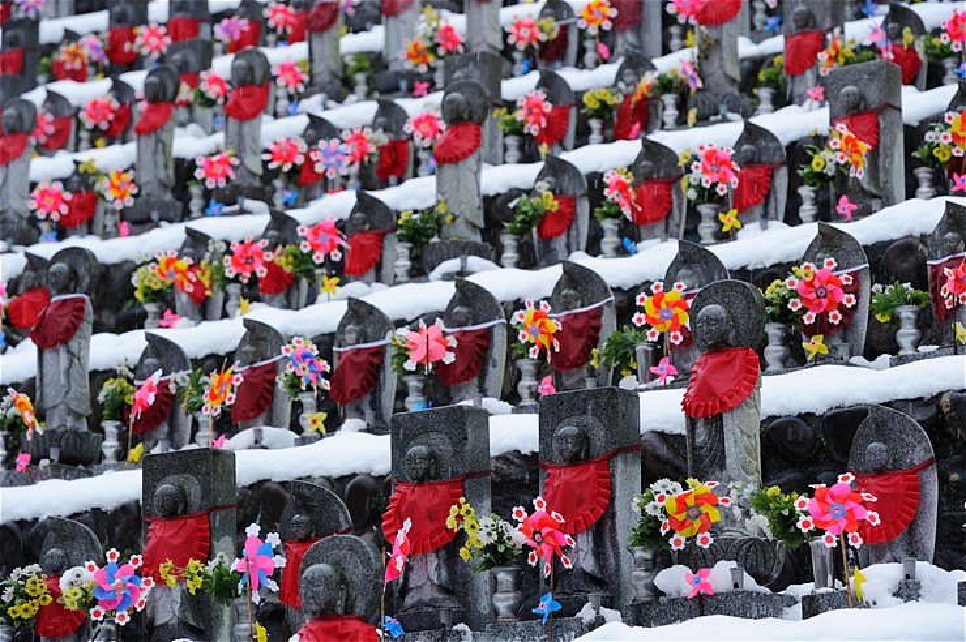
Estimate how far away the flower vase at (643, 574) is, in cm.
1388.3
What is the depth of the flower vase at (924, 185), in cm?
1828.1
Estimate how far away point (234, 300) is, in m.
20.86
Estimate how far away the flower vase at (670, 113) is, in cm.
2112.5
